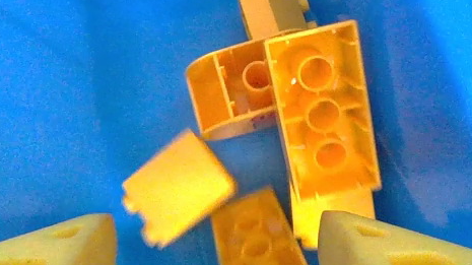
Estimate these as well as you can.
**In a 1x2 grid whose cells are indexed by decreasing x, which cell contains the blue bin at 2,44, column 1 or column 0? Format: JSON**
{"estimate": "column 1"}

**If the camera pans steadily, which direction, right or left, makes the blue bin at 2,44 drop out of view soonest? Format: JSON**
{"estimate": "right"}

